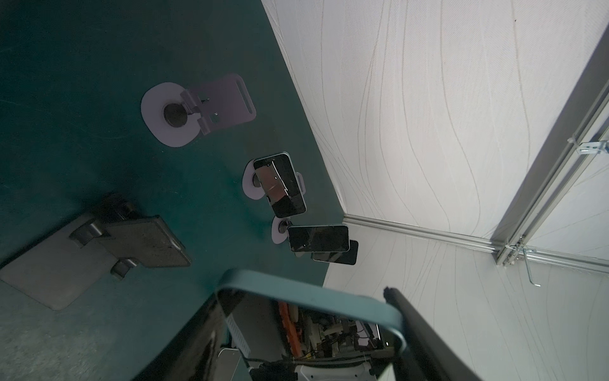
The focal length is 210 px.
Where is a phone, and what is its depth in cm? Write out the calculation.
Location: (309, 238)
Opposite edges: (288, 239), (348, 238)
Size in the image = sqrt((348 - 288)**2 + (239 - 238)**2) = 60 px
Actual size ~ 14.4 cm
Depth = focal length * actual size / size in the image = 210 * 14.4 / 60 = 50.4 cm
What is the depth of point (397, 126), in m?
0.559
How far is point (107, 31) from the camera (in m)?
0.253
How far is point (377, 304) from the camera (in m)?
0.068
